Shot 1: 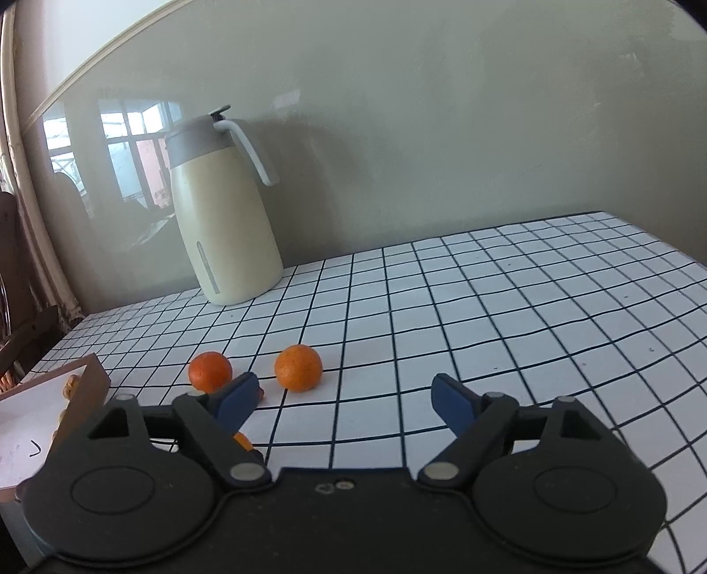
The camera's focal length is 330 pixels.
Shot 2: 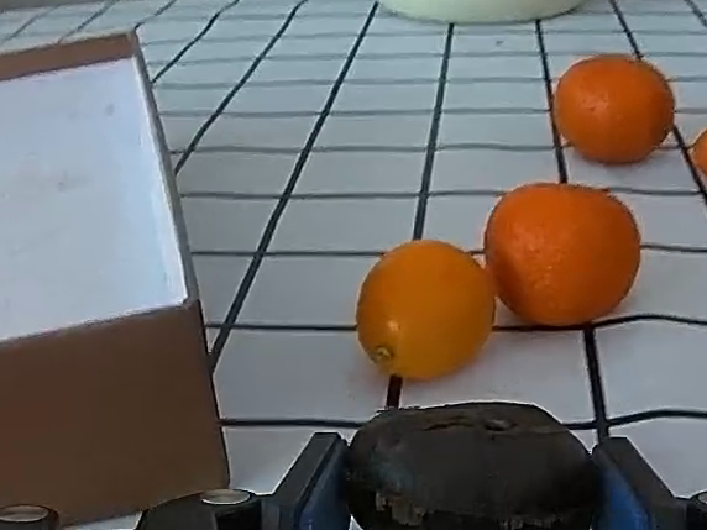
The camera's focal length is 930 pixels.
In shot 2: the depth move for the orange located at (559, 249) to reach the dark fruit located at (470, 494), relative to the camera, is closer
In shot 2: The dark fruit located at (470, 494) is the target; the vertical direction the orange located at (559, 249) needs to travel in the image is down.
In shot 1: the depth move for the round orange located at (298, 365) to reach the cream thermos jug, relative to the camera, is farther
